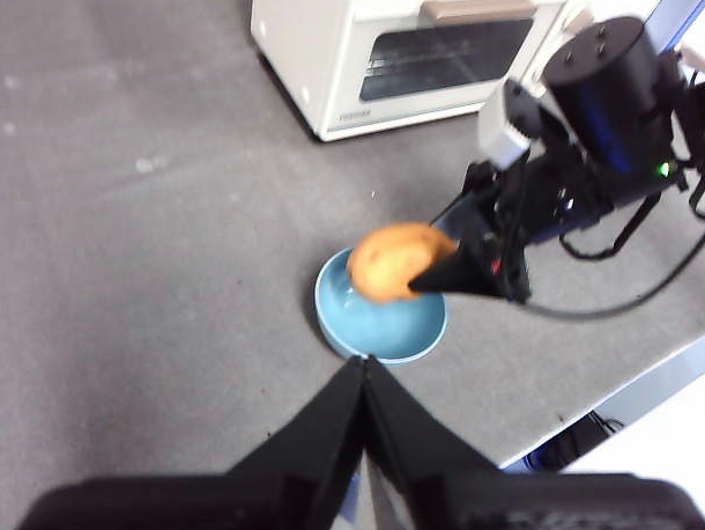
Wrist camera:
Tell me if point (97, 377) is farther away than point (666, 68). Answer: yep
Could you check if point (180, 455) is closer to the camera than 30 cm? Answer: nope
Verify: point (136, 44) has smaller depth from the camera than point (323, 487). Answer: nope
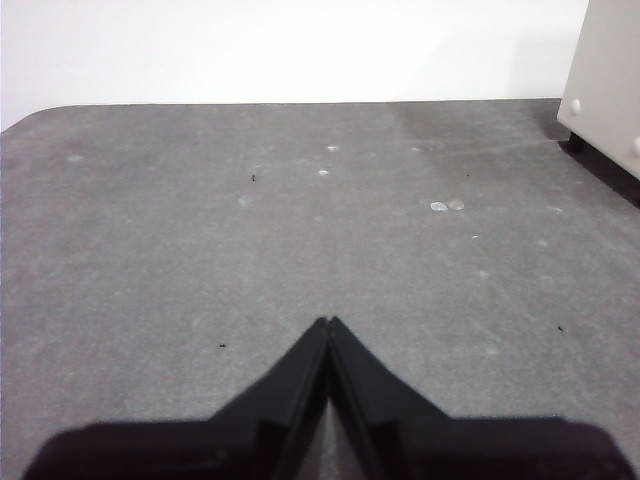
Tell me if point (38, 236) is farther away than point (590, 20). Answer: nope
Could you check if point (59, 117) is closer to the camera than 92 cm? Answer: yep
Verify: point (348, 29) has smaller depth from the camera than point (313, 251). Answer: nope
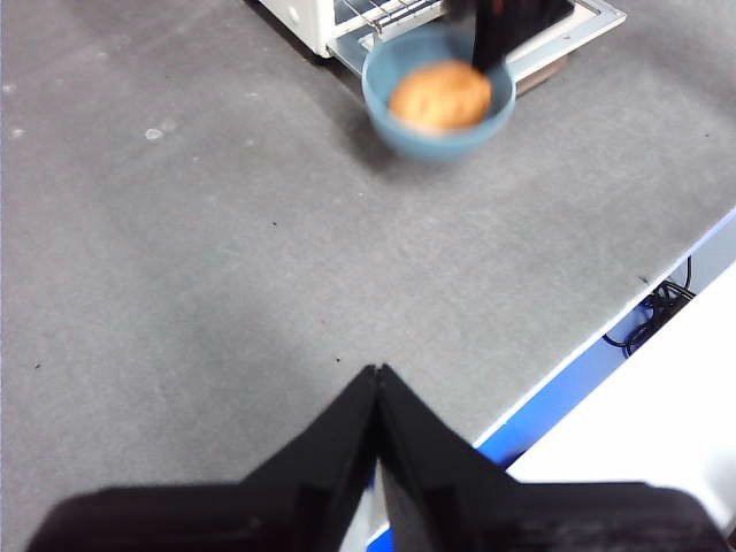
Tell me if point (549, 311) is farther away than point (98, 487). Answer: yep
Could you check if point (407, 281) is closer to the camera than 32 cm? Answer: nope
